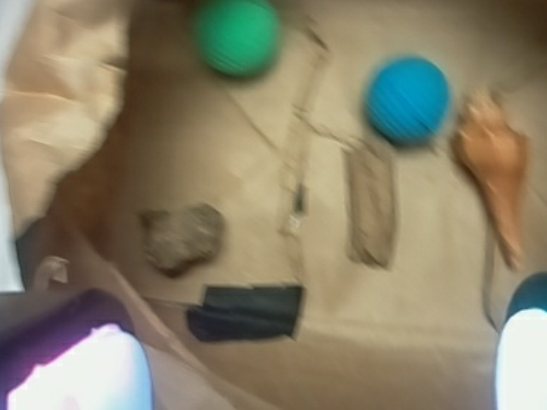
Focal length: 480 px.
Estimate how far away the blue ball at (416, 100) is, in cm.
22.2
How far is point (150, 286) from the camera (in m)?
0.231
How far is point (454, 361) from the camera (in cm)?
22.8
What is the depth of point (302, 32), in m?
0.251
